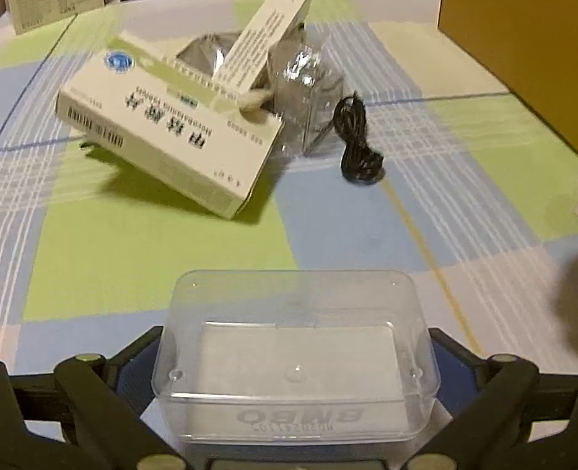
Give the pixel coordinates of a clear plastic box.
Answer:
[300,318]

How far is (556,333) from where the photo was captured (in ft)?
0.680

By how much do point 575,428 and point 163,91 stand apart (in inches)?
10.02

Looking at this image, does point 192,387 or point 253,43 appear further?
point 253,43

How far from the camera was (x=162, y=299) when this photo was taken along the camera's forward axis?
8.95 inches

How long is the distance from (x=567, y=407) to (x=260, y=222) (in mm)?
205

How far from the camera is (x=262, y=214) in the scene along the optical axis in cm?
27.2

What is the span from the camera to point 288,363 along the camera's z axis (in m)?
0.122

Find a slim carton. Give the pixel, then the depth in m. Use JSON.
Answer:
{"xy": [269, 33], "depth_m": 0.302}

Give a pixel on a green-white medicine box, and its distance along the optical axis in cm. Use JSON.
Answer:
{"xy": [164, 138], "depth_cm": 24.0}

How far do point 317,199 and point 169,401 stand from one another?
188mm

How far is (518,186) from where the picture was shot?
29.0cm

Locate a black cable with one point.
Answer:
(356, 144)

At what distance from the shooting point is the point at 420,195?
0.933 ft

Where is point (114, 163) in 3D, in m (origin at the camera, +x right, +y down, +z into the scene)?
(-0.122, -0.049, 0.307)

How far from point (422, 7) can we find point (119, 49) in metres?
0.440

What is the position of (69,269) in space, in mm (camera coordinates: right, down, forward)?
(-123, 20, 240)

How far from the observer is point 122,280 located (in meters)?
0.236

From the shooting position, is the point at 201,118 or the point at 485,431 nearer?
the point at 485,431

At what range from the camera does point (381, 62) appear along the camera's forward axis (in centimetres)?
41.8
